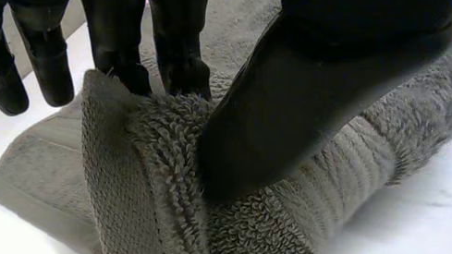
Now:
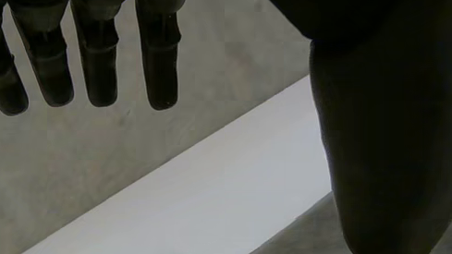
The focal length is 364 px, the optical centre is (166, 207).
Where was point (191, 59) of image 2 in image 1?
out of view
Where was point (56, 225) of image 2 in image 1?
out of view
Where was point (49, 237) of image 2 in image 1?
out of view
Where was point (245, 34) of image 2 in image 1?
out of view
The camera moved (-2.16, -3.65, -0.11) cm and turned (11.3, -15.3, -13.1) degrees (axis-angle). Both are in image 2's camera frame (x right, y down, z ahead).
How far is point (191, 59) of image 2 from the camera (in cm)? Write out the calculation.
Same point in image 1: out of view, so can't triangulate
Depth by eye ≈ 61.6 cm
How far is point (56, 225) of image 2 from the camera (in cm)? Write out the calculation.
Same point in image 1: out of view, so can't triangulate
Depth by eye ≈ 62.6 cm
